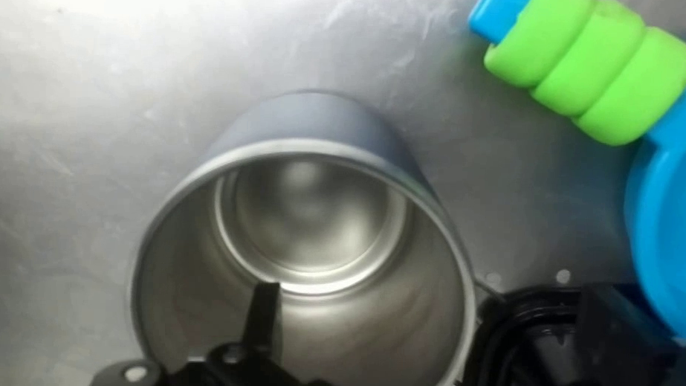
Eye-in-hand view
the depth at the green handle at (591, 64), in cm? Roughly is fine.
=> 16
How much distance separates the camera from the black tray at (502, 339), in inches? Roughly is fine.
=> 9
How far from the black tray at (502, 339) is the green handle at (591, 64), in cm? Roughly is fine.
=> 12
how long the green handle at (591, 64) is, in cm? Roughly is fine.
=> 5
